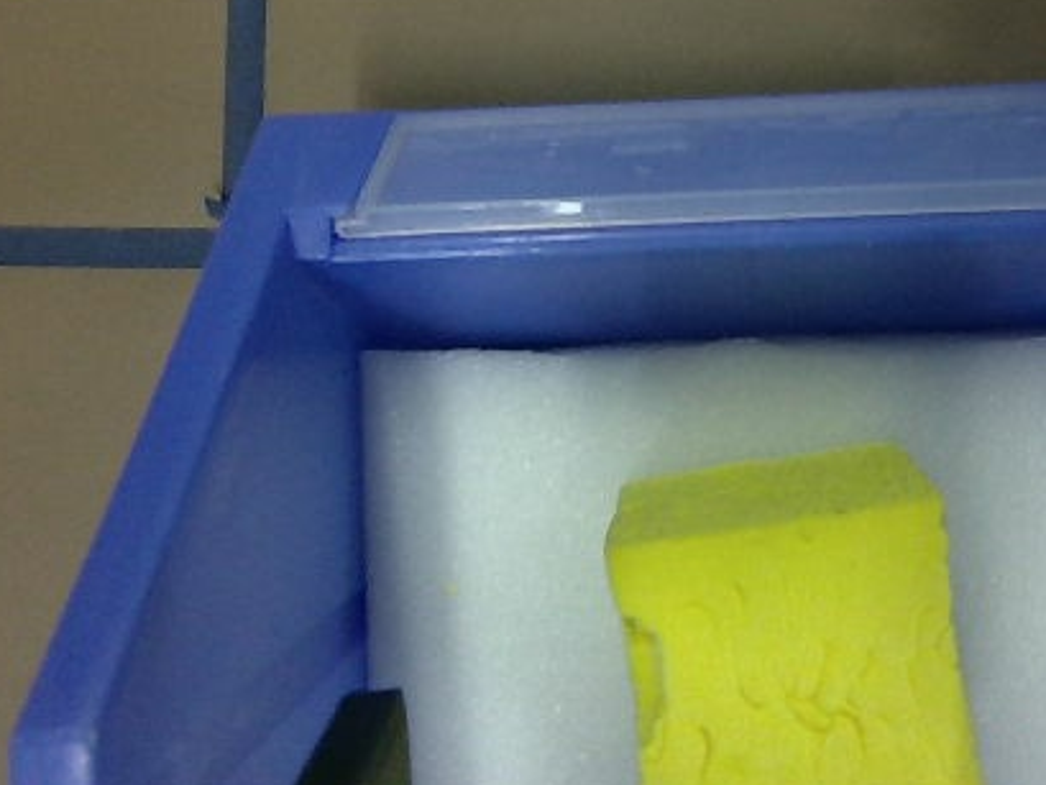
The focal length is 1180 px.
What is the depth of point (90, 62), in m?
0.300
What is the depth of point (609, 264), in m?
0.229
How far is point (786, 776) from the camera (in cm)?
19.9
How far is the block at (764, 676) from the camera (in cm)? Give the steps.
Actual size ≈ 5.4 cm
Opposite edges: (637, 693), (957, 651)
Size in the image = sqrt((957 - 637)^2 + (693 - 651)^2) = 323 px
Distance = focal length * actual size / size in the image = 1180 * 5.4 / 323 = 19.7 cm
